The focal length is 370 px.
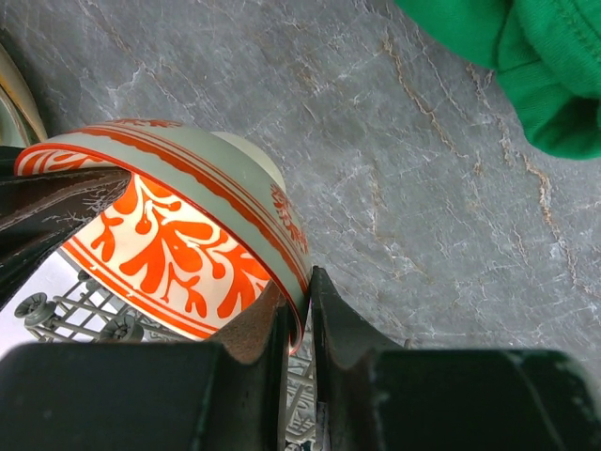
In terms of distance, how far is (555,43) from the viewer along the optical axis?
0.093 meters

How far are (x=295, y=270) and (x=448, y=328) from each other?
178mm

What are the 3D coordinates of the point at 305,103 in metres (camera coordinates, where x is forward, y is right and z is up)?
(0.184, 0.000, 0.061)

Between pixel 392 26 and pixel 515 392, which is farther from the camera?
pixel 392 26

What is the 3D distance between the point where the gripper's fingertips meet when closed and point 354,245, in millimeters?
93

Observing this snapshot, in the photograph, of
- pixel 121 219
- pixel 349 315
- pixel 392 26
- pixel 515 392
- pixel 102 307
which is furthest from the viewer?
pixel 102 307

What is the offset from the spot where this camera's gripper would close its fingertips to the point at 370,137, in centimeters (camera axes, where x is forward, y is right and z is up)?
(3.2, 3.3, 6.2)

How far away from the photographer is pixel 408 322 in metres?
0.265

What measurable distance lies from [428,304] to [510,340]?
5.5 centimetres

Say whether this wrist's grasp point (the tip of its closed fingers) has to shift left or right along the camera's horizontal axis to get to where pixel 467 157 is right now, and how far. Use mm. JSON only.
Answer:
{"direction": "right", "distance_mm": 75}

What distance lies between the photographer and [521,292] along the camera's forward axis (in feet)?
0.669

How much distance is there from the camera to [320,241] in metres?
0.246

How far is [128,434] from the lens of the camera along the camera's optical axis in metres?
0.029

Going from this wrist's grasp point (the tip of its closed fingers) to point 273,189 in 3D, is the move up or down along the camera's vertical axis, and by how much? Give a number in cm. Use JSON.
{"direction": "up", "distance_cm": 3.1}

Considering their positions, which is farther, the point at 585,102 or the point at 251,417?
the point at 585,102

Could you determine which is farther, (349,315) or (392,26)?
(392,26)

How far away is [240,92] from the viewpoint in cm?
19.5

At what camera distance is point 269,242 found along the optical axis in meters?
0.106

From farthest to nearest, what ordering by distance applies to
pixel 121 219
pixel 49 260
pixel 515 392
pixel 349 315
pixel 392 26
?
pixel 49 260 → pixel 121 219 → pixel 392 26 → pixel 349 315 → pixel 515 392

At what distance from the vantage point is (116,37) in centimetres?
20.5

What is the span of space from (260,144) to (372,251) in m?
0.095

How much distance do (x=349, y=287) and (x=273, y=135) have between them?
12.4cm

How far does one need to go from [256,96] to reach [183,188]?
0.371 ft

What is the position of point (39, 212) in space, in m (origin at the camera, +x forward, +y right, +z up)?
(0.127, -0.093, 0.005)

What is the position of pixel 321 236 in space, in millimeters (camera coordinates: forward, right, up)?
(242, 10, -6)

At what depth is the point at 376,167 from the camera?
0.191 m

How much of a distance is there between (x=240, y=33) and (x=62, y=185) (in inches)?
4.11
